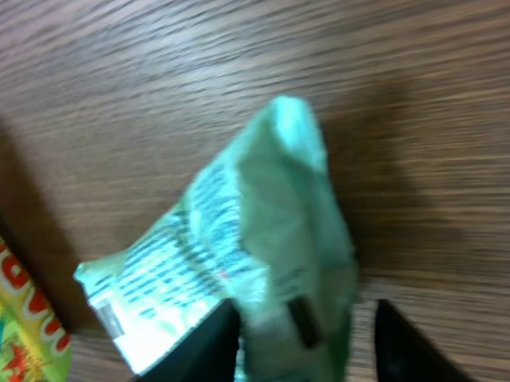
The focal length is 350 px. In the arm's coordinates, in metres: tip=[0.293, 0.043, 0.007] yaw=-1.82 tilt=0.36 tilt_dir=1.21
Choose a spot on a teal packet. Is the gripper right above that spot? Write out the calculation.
Teal packet: at (248, 245)
Where the gripper would land: (305, 314)
Offset right in the picture ≈ -0.007 m
Offset up in the picture ≈ 0.029 m
Picture right, in the arm's axes = (cos(yaw), sin(yaw)) = (cos(-1.82), sin(-1.82)) = (-0.247, -0.969)
Picture up, in the arm's axes = (-sin(yaw), cos(yaw)) = (0.969, -0.247)
Move = offset right * picture right + offset up * picture up = -0.007 * (-0.247, -0.969) + 0.029 * (0.969, -0.247) = (0.030, 0.000) m
New position = tip + move = (0.293, 0.043) + (0.030, 0.000) = (0.323, 0.043) m
Distance to move = sqrt(0.030^2 + 0.000^2) = 0.030 m
Lined up (within 0.02 m)? 0.030 >= 0.02, so no
